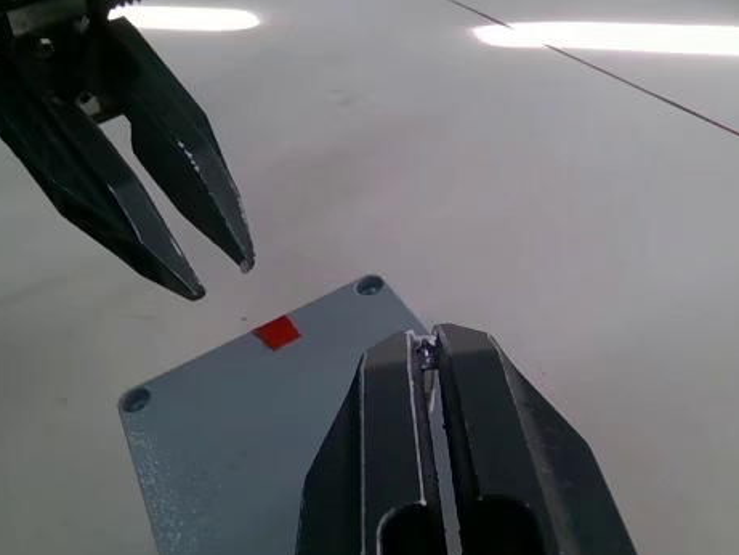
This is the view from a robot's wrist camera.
please estimate depth for the spot at (379, 385)
Use cm. Answer: ~8.0cm
Give me the depth of the spot at (335, 441). Use cm. Answer: ~7.4cm
What's the depth of the spot at (494, 40) in this frame (cm)? Answer: ~40.3cm
What's the range from the camera to the spot at (505, 326) (cm)? Answer: ~21.9cm
What depth does the camera see the spot at (24, 92) at (cm)? Answer: ~14.3cm
